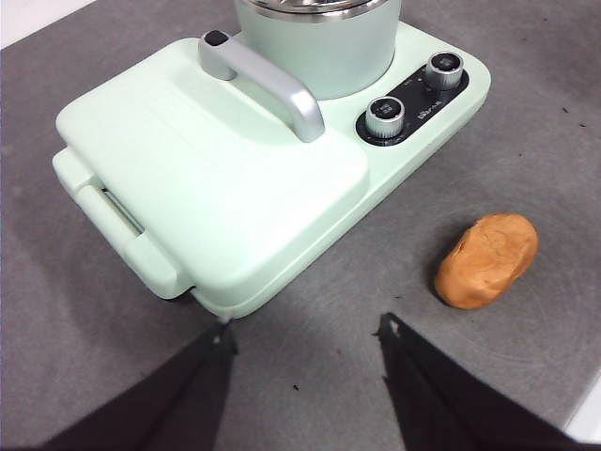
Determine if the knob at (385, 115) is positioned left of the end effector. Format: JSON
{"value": false}
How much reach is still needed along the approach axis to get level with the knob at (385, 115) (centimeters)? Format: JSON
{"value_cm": 27.5}
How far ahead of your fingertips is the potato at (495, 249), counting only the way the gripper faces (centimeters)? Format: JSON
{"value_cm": 19.5}
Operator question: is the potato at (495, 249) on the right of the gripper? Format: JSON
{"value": true}
